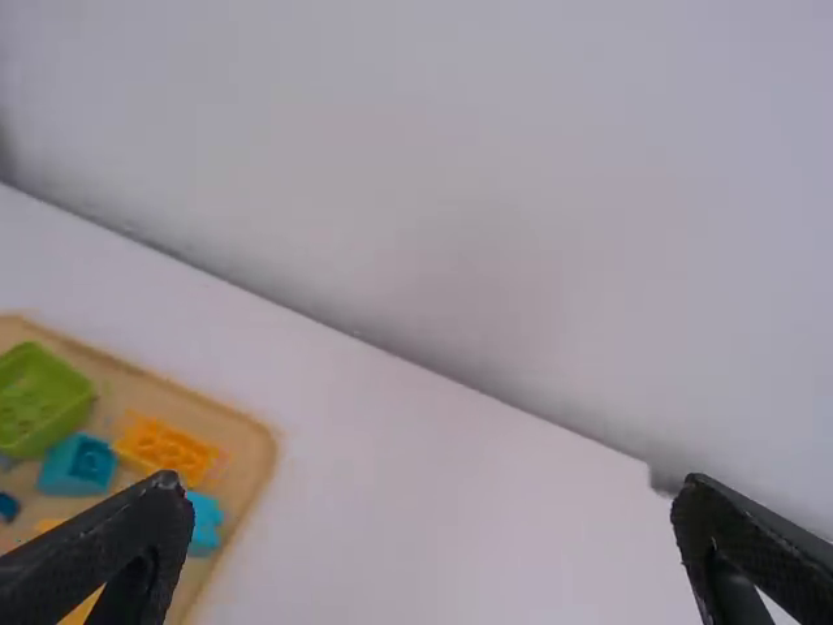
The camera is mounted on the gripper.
Please say whether the orange block seen at (167, 449) lies to the right of the robot's hand.
[A] Yes [B] No
Answer: B
What is the projected distance from the fingertips to the orange block seen at (167, 449) along the approach direction?
[A] 31cm [B] 21cm
Answer: B
Approach-axis distance from fingertips to the teal block seen at (80, 465), please.
[A] 52cm [B] 11cm [C] 18cm [D] 31cm
Answer: C
Which way should the end effector shift to line up with the teal block seen at (80, 465), left or right?
[A] right [B] left
Answer: B
